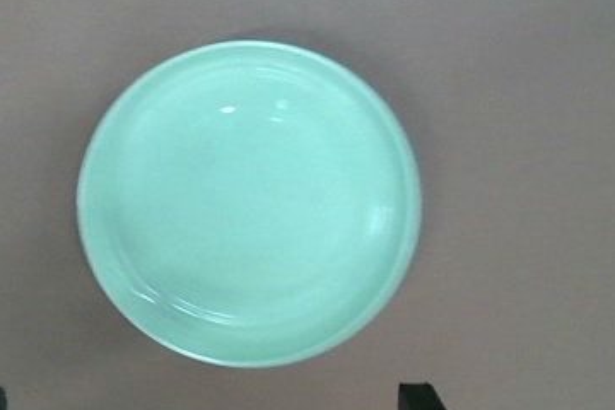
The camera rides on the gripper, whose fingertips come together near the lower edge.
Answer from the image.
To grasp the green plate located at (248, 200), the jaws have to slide right.
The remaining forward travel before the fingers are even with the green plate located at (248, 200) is 0.247 m.
